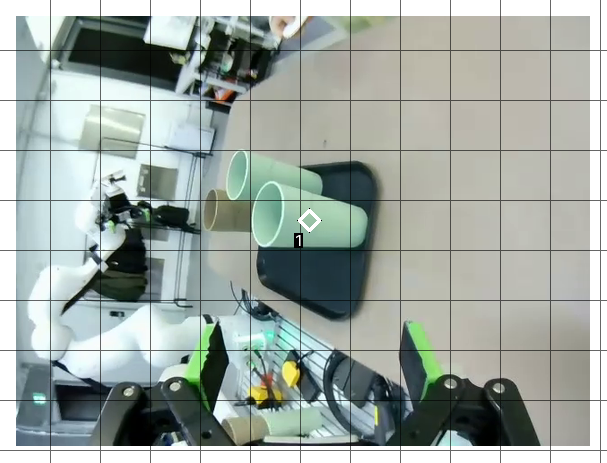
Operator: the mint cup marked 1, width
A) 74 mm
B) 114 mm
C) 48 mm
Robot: A
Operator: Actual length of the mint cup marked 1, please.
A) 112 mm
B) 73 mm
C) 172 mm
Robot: C
